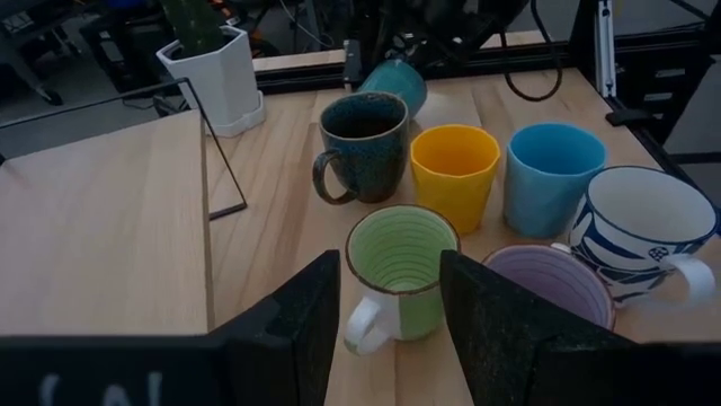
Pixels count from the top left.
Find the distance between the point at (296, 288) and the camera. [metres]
Approximately 0.08 metres.
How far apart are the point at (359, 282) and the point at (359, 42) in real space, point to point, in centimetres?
Approximately 52 centimetres.
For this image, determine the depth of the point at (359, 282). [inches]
Approximately 10 inches.
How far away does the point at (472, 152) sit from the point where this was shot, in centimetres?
Approximately 39 centimetres.
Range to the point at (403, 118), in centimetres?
Approximately 38 centimetres.
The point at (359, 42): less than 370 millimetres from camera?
No.
